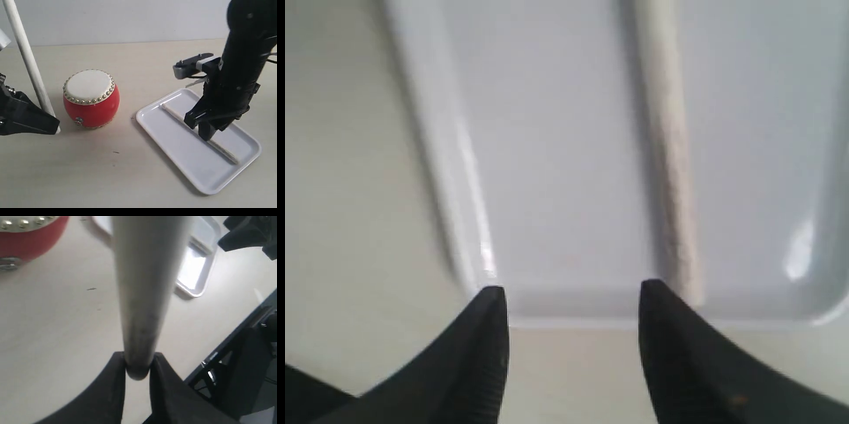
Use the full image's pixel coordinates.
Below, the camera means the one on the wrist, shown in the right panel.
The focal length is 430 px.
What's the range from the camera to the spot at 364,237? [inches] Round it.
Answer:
9 inches
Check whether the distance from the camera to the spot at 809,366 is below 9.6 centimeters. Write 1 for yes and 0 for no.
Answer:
0
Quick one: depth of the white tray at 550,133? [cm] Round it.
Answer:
20 centimeters
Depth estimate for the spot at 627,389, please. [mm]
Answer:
258 millimeters
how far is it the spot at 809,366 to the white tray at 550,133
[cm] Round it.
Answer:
19 centimeters
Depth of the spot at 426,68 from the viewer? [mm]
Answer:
191 millimeters
